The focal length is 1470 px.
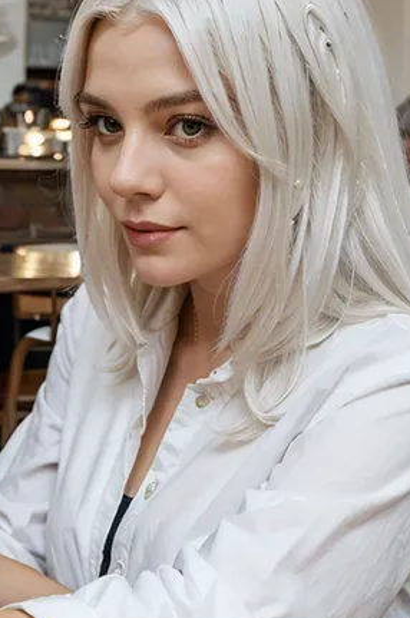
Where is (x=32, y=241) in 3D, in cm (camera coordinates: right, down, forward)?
(-69, -27, 587)

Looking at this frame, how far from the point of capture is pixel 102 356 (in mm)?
1503

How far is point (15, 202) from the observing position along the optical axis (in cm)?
587

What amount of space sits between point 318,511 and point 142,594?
144 millimetres

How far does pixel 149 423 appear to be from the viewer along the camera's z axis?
1.43m

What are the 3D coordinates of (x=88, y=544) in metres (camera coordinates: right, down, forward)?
(-0.11, 0.22, 1.37)

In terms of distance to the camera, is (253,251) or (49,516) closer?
(253,251)

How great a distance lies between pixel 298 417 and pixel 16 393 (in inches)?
106

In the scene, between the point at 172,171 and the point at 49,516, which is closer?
the point at 172,171

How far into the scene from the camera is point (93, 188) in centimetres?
140

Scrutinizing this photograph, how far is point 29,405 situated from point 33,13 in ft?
21.3

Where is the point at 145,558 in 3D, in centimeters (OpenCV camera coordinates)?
(-5, 22, 130)

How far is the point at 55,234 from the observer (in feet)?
19.8

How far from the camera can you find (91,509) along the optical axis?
1389mm

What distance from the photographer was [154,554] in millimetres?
1297

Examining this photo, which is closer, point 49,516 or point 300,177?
point 300,177

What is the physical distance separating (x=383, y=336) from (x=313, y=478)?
0.56 ft

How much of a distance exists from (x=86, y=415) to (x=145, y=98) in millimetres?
416

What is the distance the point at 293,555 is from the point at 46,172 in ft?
15.7

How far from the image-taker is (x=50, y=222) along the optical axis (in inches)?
236

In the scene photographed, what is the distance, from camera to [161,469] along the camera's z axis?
132 centimetres
